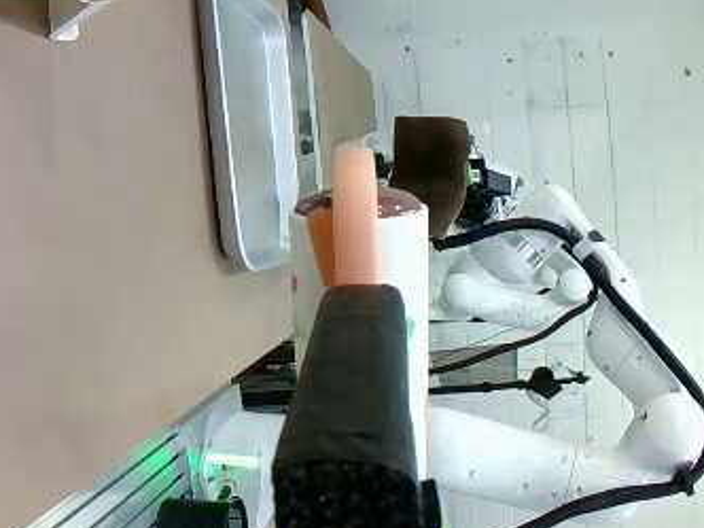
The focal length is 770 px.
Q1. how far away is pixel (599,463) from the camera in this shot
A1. About 0.994 metres from the camera.

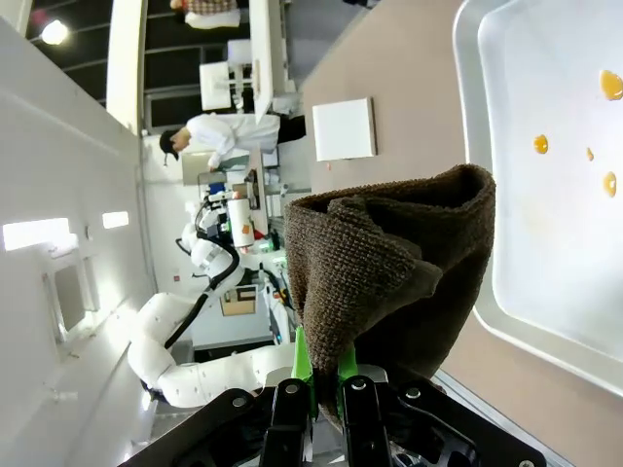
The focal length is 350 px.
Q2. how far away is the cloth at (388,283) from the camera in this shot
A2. About 0.106 metres from the camera.

